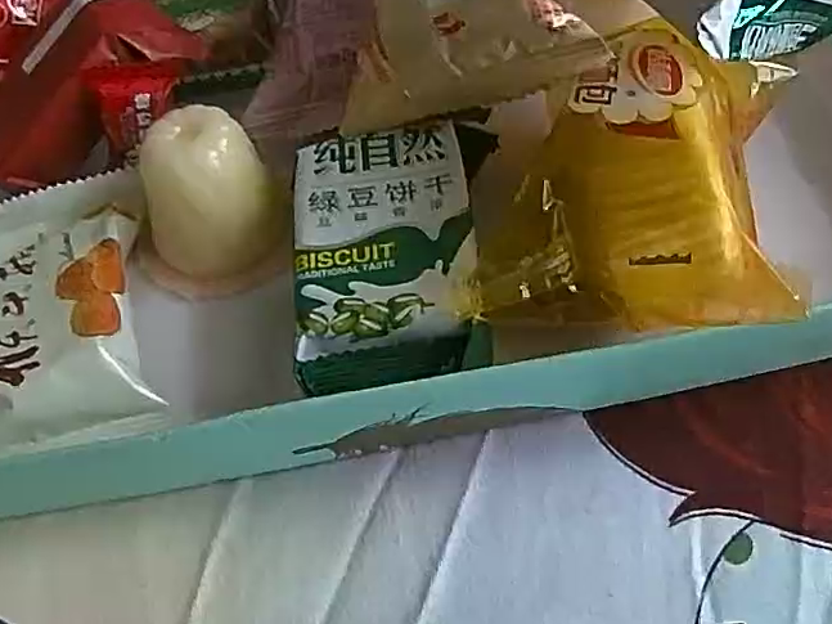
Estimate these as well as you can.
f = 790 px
To give the yellow packet @ column 641, row 198 more sideways clearance from the green biscuit pack, which way should the yellow packet @ column 641, row 198 be slid in the image, right or left?
=> right
Turned upside down by a half turn, would the image show the teal tray @ column 208, row 444 in its right half?
=> yes
If this photo is mirrored horizontally, which side of the green biscuit pack will the white packet @ column 32, row 330 be on, left or right?
=> right
If the gripper ignored the item closer to the image's bottom edge, which of the cream jelly cup or the white packet @ column 32, row 330 would it pick?
=> the cream jelly cup
